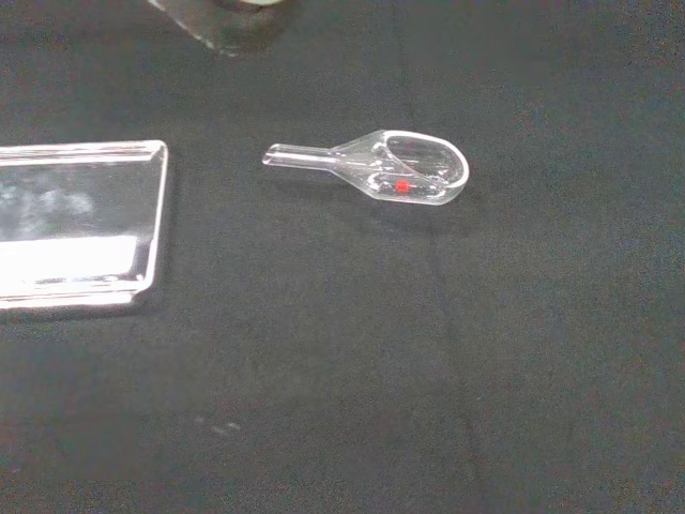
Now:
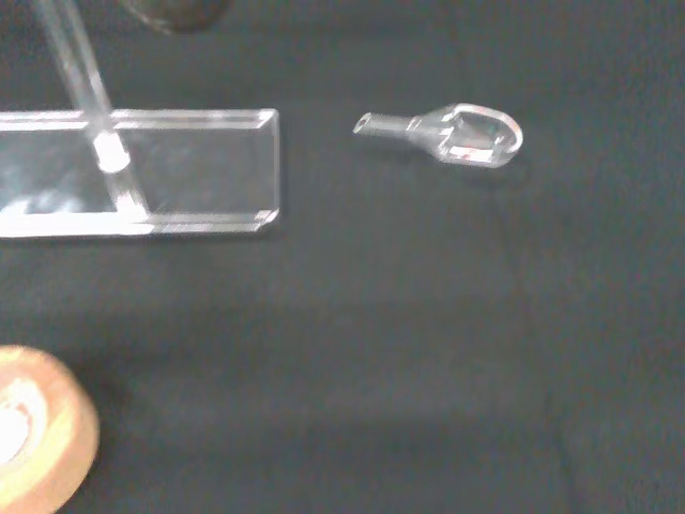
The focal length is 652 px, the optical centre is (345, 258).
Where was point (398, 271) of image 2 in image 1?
[305, 353]
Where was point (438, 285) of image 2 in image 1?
[355, 372]
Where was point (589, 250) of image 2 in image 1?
[553, 316]
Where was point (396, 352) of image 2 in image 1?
[293, 474]
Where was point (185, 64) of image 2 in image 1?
[63, 83]
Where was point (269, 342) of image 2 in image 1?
[123, 464]
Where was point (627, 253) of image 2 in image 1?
[603, 319]
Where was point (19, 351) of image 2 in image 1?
out of view
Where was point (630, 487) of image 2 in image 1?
out of view
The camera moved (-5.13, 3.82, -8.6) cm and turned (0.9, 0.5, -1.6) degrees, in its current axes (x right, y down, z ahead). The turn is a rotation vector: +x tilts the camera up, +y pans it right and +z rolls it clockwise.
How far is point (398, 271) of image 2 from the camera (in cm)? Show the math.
In image 1: (305, 353)
Lens distortion: small
Without the rotation = (305, 353) rotated by (-0.9, -0.5, 1.6) degrees = (296, 362)
Parallax in x = 296 - 398 = -102 px
Pixels from centre = 296 - 345 = -49 px
Depth = (focal length * move right - pixels from centre * move ahead) / parallax = (652 * (-5.13) - (-49) * (-8.6)) / (-102) = (-3344.76 - 421.4) / (-102) = -3766.16 / (-102) = 36.9 cm
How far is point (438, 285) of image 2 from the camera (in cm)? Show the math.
In image 1: (355, 372)
Lens distortion: small
Without the rotation = (355, 372) rotated by (-0.9, -0.5, 1.6) degrees = (346, 383)
Parallax in y = 383 - 285 = 98 px
Pixels from centre = 383 - 258 = 125 px
Depth = (focal length * move down - pixels from centre * move ahead) / parallax = (652 * 3.82 - 125 * (-8.6)) / 98 = (2490.64 - (-1075)) / 98 = 3565.64 / 98 = 36.4 cm
